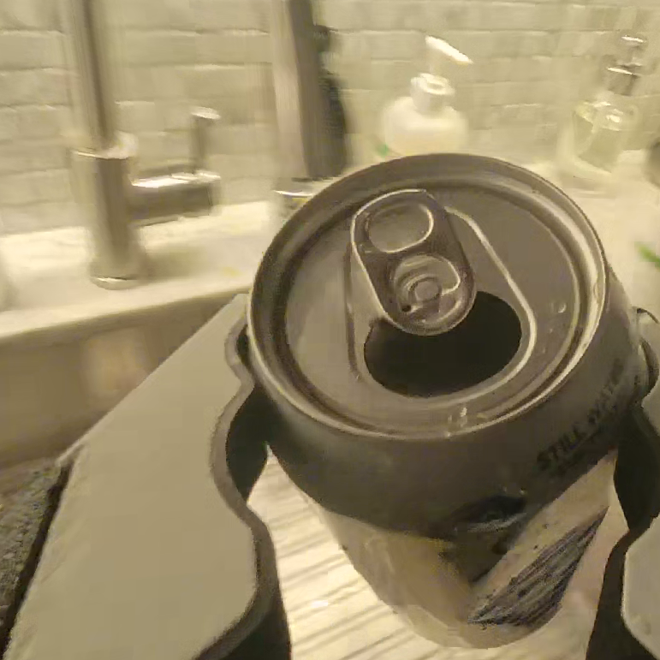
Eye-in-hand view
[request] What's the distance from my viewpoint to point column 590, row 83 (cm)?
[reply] Looks like 83 cm.
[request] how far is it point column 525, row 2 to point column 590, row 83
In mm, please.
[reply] About 168 mm.
